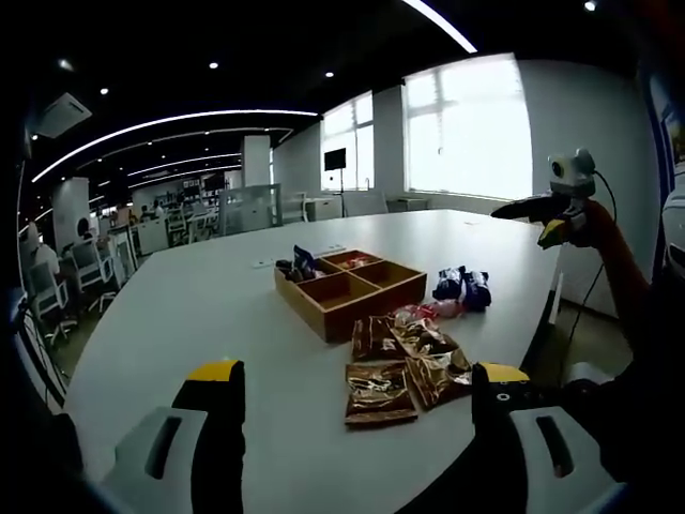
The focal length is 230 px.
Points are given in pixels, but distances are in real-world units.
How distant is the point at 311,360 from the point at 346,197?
1645mm

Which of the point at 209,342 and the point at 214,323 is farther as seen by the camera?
the point at 214,323

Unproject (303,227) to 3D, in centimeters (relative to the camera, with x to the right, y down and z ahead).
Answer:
(-25.9, -16.5, 109.7)

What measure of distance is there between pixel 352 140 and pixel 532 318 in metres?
4.069

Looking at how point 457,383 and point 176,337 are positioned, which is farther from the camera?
point 176,337

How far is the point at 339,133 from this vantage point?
3.890m

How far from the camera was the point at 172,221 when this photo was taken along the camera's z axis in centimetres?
395.8

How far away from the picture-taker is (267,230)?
1048 millimetres

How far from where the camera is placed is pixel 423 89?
2.253 meters

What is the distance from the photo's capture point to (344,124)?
12.241ft

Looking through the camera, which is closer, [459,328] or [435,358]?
[435,358]

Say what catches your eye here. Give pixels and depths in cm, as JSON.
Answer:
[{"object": "white table", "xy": [193, 311], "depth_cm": 33.2}, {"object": "wooden four-compartment tray", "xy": [375, 306], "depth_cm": 31.2}, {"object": "Oreo packs", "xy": [476, 290], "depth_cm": 32.3}]

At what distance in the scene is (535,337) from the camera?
24.3 centimetres

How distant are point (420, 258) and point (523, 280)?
289mm

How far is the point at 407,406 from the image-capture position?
0.168m

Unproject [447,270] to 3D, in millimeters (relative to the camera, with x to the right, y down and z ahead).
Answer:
(180, 19, 410)

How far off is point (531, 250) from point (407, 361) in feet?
2.585

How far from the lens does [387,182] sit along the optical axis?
3163 mm
